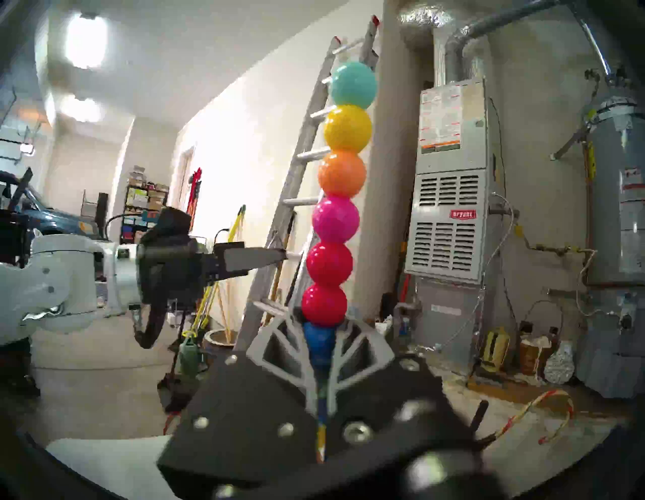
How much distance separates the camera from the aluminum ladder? 131.5 centimeters or so.
